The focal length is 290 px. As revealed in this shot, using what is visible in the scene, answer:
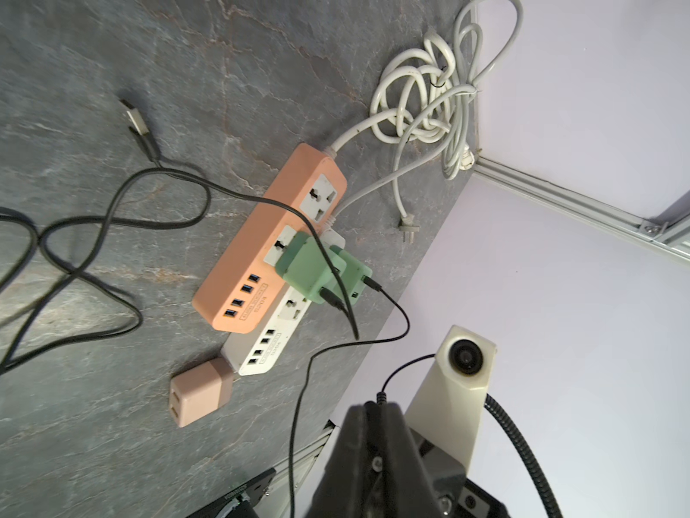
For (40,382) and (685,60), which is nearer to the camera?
(40,382)

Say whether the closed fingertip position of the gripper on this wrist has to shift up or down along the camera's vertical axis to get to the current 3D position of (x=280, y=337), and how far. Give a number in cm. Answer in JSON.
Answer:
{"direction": "down", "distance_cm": 2.8}

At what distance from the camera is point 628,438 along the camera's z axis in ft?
1.69

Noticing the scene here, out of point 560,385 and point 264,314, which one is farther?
point 560,385

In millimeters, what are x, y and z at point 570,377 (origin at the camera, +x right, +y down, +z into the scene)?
(471, 230, 570)

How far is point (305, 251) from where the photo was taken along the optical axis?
245mm

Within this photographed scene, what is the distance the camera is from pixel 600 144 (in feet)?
1.52

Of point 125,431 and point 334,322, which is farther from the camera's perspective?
point 334,322

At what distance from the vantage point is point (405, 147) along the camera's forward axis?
0.39 meters

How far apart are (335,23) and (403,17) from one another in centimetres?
9.5

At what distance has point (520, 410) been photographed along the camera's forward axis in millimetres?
596

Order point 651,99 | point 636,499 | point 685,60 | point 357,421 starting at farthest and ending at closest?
point 636,499 → point 651,99 → point 685,60 → point 357,421

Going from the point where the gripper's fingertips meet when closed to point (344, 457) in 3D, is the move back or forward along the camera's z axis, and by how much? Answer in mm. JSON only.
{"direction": "back", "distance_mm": 23}

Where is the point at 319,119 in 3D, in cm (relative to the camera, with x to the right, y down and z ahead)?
(-2.1, -11.5, 25.7)

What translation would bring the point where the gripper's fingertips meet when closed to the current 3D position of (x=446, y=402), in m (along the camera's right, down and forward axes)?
(0.052, 0.028, 0.070)

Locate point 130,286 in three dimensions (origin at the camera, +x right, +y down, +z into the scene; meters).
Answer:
(-0.141, 0.017, 0.206)

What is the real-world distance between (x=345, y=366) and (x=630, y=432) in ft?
1.84

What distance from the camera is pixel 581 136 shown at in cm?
47.2

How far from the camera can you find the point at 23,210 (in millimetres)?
152

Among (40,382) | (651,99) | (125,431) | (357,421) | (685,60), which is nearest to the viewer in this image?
(357,421)

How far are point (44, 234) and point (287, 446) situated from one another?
1.768ft

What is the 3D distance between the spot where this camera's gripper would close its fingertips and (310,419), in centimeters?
56.4

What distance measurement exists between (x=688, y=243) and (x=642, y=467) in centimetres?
40.6

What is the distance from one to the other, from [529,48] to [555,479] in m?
0.73

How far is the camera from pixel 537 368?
0.60 meters

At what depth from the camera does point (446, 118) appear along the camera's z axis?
38.4cm
